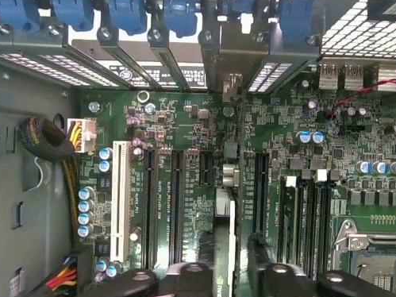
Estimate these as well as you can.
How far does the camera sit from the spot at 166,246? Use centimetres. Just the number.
23.6

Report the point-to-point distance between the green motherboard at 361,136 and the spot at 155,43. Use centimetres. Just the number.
17.5

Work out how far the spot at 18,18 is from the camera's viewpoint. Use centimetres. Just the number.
11.8

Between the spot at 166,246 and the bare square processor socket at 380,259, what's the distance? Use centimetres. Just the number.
16.1

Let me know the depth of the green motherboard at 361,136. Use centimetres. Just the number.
22.6

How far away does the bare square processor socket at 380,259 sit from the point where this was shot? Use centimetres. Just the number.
22.5

